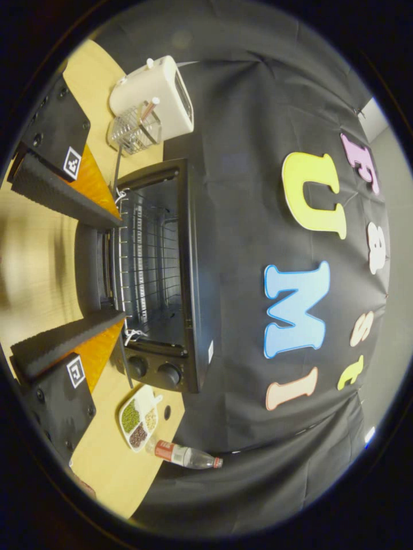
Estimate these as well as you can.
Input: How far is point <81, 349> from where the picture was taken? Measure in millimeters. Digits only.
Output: 71
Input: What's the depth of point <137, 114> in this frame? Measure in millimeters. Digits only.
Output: 228
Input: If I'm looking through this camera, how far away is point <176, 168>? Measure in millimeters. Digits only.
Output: 232
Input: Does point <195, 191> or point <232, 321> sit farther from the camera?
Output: point <232, 321>
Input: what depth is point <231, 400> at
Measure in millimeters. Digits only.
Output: 662
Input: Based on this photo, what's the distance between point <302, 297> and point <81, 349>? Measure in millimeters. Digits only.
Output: 709
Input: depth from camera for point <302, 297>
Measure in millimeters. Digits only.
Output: 592
